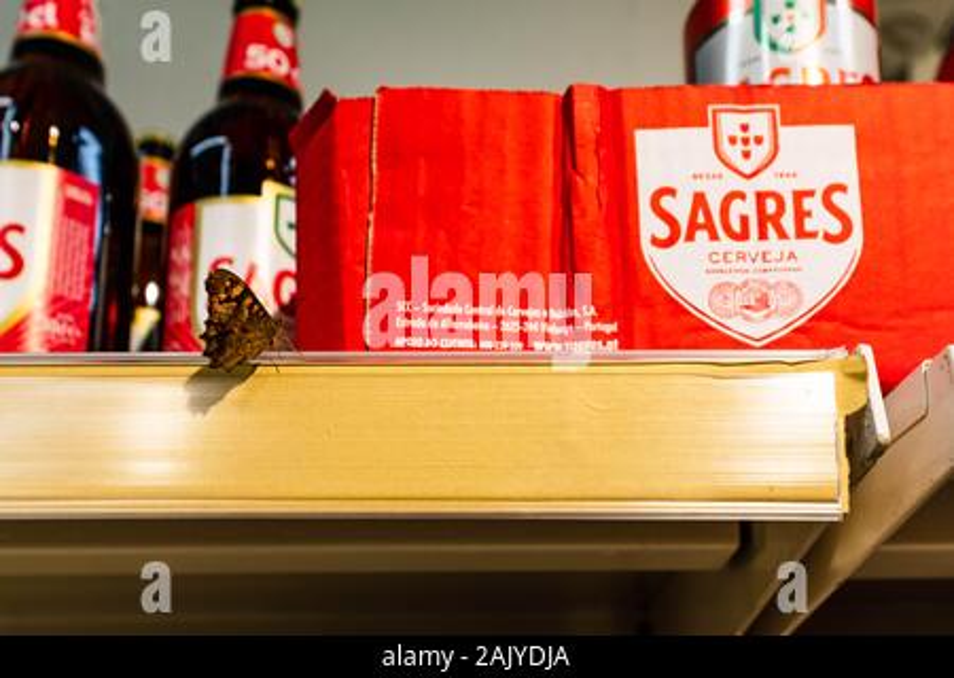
distance from camera to the white crest logo on box ... 61cm
the red bottle label at <234, 251> length estimate ... 8cm
gripper opening for the red bottle label at <234, 251> ... 6cm
the brown butterfly on shelf at <240, 323> breadth ... 3cm
camera depth of the red bottle label at <234, 251> ... 74cm
the white crest logo on box breadth ... 8cm
measured depth of the brown butterfly on shelf at <240, 323> ... 54cm
